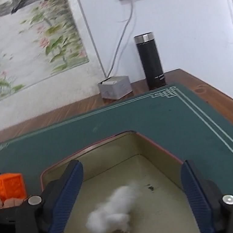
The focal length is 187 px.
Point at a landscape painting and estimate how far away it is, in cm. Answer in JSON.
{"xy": [14, 7], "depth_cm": 60.4}
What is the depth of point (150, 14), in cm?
69.1
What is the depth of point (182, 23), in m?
0.713
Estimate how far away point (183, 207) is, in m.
0.211
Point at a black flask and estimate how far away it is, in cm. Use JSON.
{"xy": [150, 65], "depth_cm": 62.9}
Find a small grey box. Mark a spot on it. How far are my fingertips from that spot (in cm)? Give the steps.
Where the fingertips would meet: at (132, 165), depth ≈ 12.9 cm
Small grey box: at (115, 86), depth ≈ 64.1 cm
Forward = object depth − fingertip depth = 64.1 − 12.9 = 51.2 cm
Right of the fingertips ≈ -5.4 cm
Down from the fingertips ≈ -13.3 cm
Total distance = √(forward² + right² + down²) = √(51.2² + (-5.4)² + (-13.3)²) = 53.2 cm
